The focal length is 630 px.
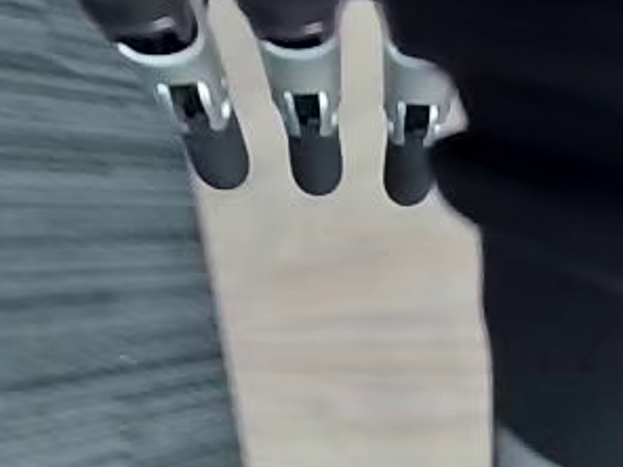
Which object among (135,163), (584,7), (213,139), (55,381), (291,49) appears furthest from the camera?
(135,163)

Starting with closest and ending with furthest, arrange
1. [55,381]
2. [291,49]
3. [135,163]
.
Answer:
1. [291,49]
2. [55,381]
3. [135,163]

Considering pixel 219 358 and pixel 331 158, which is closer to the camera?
pixel 331 158

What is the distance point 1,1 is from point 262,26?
0.613m

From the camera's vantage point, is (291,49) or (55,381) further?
(55,381)

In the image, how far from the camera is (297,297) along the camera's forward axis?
1.967ft

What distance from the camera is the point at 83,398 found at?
0.591 metres

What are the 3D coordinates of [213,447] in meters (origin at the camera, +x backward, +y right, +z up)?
(-0.646, -0.099, -0.218)

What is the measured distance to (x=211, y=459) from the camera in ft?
2.109

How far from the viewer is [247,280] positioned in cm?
66.2

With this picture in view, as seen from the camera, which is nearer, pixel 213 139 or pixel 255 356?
pixel 213 139

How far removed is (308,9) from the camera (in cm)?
8.0

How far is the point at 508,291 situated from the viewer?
61 millimetres

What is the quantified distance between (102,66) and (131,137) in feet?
0.231

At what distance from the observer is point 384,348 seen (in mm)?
511

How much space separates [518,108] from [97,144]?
0.640 m

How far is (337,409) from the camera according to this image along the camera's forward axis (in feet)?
1.810

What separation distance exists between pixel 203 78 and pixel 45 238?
1.678 feet

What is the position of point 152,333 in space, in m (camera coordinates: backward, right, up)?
(-0.640, -0.152, -0.099)

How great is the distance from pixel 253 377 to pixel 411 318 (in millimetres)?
223

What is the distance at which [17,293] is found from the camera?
0.583 m

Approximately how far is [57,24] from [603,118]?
68.3 centimetres

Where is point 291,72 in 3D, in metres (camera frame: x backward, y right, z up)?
(-0.146, -0.004, 0.035)
